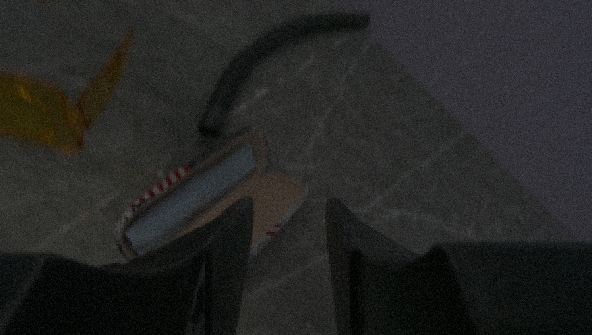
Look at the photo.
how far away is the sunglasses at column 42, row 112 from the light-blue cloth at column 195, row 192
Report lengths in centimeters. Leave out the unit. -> 13.5
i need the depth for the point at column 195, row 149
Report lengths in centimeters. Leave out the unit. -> 31.7
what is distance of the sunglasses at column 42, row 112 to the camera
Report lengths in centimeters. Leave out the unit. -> 14.7
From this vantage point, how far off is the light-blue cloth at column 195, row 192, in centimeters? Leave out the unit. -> 26.9
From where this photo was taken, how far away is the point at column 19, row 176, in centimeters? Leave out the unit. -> 24.3
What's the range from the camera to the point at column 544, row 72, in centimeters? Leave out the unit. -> 44.0
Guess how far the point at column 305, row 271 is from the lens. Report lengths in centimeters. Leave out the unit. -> 31.1
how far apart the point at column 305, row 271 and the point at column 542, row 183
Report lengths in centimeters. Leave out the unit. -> 48.9
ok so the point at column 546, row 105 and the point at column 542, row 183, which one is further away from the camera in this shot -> point at column 542, row 183
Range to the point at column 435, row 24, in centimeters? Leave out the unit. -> 48.7
